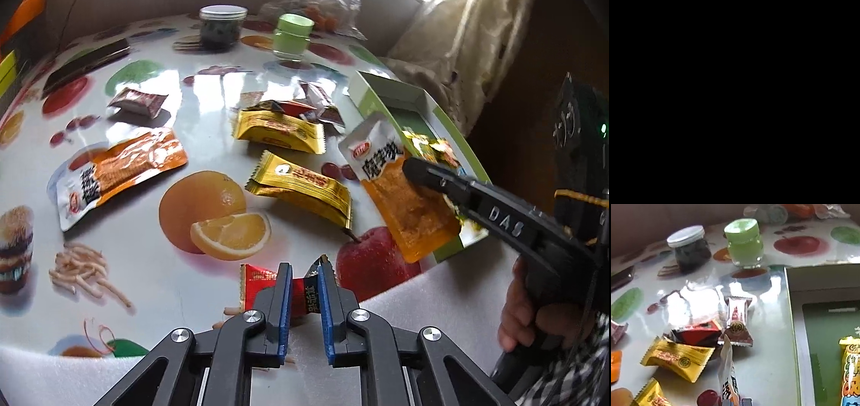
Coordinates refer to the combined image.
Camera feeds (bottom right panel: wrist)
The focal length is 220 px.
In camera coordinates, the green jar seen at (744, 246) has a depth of 32.1 centimeters.
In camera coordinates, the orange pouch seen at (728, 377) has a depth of 13.2 centimeters.
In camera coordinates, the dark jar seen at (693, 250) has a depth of 37.6 centimeters.
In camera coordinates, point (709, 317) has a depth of 26.3 centimeters.
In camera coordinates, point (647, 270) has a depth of 45.2 centimeters.
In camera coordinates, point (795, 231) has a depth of 42.0 centimeters.
